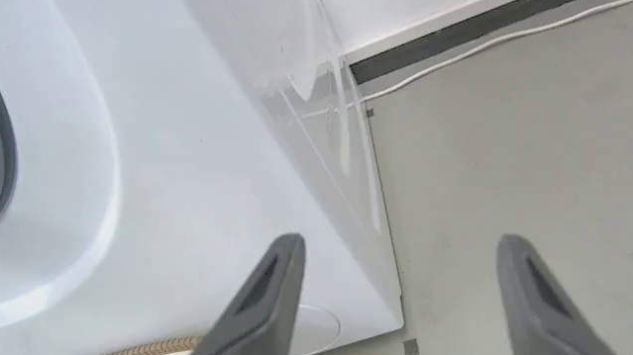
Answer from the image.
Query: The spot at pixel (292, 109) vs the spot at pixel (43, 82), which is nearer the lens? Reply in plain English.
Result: Should be the spot at pixel (43, 82).
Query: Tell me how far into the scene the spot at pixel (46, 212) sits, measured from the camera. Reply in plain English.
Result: The spot at pixel (46, 212) sits about 397 mm away.
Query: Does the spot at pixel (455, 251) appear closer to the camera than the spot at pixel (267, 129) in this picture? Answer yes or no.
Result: No.
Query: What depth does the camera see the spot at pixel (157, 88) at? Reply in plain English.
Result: Its depth is about 304 mm.
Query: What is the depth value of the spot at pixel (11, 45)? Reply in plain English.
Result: Approximately 309 mm.
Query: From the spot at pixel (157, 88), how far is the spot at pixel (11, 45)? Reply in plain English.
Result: They're about 86 mm apart.
